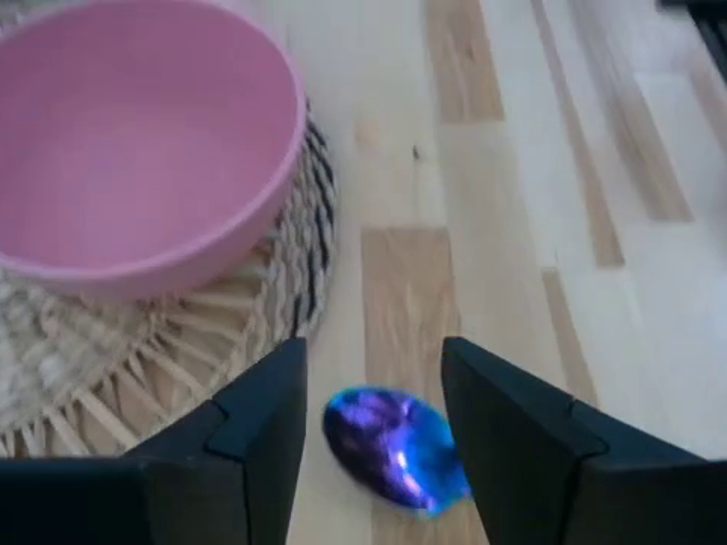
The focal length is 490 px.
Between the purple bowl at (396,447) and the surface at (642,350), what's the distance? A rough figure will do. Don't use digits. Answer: One hundred thirty millimetres.
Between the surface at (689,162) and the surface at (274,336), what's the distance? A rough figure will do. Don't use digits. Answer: Two hundred fifty-two millimetres.
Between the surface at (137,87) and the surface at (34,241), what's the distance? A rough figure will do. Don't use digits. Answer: Ninety-five millimetres.
